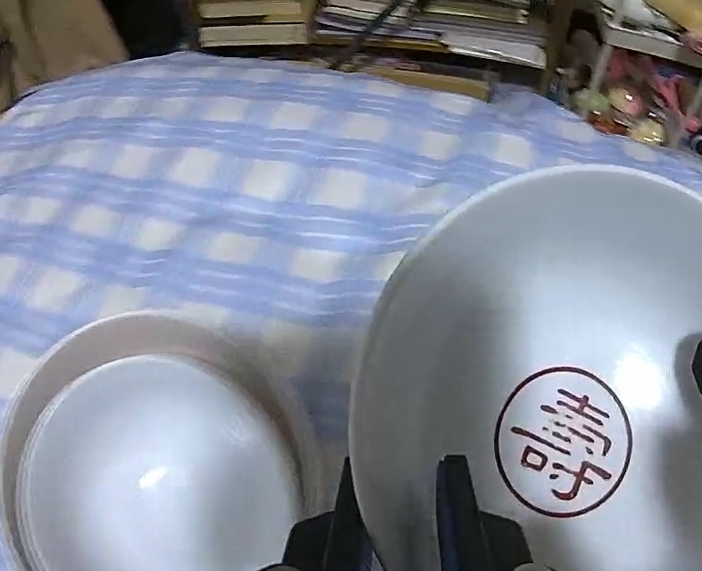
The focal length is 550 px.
pixel of the blue checked tablecloth ... (201, 214)
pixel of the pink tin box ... No pink tin box in this image
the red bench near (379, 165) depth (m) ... Red bench not found
depth at the white bowl near (594, 375) (m) ... 0.14
